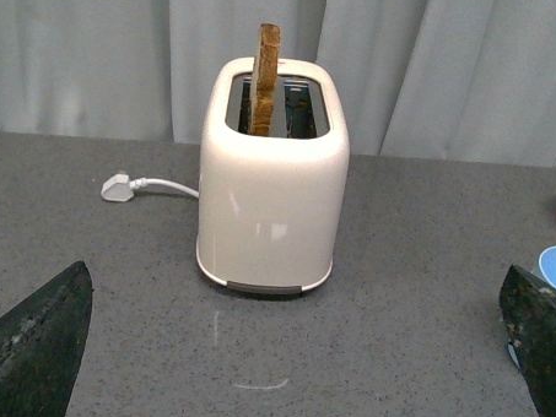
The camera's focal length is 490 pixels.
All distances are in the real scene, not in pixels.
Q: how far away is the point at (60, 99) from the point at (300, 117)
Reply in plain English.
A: Looks like 15.6 inches.
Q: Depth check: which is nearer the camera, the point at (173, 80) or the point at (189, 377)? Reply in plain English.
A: Closer: the point at (189, 377)
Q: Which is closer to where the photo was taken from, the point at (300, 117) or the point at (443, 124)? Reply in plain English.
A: Going with the point at (300, 117).
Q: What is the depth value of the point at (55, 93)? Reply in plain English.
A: The camera is 26.7 inches from the point at (55, 93).
